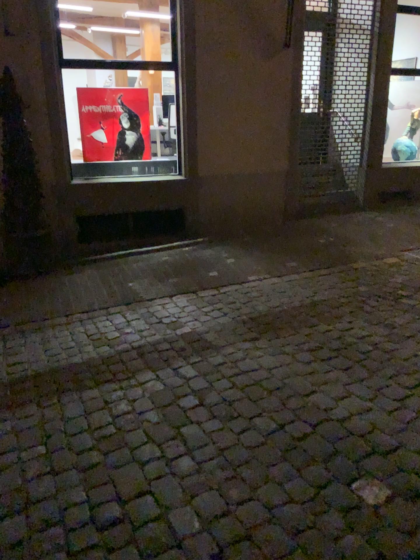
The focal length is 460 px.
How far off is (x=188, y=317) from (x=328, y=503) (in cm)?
230

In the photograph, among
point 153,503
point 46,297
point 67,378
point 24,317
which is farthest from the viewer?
point 46,297

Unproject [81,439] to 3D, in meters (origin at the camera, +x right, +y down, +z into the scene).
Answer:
(-0.66, 0.85, 2.38)

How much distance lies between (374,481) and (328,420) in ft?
1.51

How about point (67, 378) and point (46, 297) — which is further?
point (46, 297)

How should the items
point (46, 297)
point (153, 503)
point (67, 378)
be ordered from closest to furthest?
point (153, 503)
point (67, 378)
point (46, 297)

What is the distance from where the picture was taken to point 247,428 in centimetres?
236

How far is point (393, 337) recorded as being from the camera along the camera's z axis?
10.6 feet

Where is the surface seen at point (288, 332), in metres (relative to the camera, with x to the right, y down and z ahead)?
(0.60, 0.44, 3.50)

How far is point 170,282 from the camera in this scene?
4.90 m

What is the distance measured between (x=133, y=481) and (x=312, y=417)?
95 cm

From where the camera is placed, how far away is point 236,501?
187 cm

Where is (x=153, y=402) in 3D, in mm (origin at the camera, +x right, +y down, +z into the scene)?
(-323, 743, 2680)

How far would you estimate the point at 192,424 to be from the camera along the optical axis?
7.99 feet

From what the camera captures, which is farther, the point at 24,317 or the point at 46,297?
the point at 46,297

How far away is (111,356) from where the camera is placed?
3.35m

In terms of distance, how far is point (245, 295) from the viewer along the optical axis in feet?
14.4

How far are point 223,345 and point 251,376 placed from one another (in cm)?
52

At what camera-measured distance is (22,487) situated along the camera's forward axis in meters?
2.07

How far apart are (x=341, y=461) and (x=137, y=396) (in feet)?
4.08

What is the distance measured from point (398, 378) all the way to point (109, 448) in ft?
5.41

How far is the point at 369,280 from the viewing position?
4.48 m
